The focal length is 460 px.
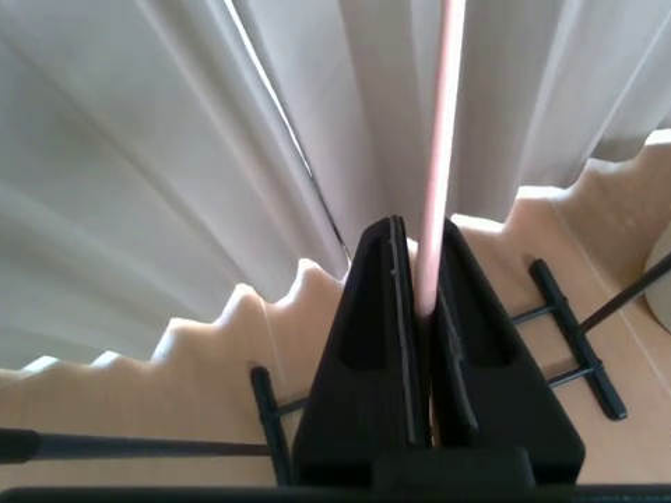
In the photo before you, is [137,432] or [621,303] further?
[137,432]

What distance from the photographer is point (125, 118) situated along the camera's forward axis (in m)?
0.61

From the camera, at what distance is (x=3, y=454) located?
36.7cm

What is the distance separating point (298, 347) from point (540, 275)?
0.65m

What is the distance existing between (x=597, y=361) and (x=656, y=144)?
0.69 m

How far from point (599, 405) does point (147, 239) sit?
3.360 feet

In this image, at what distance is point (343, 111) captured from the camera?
2.372ft

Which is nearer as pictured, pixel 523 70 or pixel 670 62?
pixel 523 70

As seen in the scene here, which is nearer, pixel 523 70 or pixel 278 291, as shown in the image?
pixel 523 70

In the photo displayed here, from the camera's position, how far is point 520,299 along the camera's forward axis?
113.3cm

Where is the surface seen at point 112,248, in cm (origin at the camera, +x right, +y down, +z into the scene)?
(-38.7, -0.6, 83.4)

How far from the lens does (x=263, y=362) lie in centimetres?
119.9

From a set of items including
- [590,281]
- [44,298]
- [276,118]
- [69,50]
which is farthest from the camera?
[590,281]

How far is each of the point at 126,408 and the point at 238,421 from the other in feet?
1.00

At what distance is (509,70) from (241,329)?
0.90 metres

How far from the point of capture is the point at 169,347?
4.162 ft

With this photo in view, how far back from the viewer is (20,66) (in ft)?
1.70

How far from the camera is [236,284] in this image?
109.5 cm

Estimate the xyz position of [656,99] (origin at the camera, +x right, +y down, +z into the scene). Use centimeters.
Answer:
(73.3, -34.8, 98.2)

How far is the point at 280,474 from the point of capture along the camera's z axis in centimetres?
105.7

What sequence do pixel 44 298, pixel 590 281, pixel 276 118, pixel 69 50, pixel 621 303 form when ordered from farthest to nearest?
pixel 590 281
pixel 44 298
pixel 621 303
pixel 276 118
pixel 69 50

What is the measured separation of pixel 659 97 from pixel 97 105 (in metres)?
1.11

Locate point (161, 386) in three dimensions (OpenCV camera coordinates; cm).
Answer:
(-44.9, 35.0, 123.0)
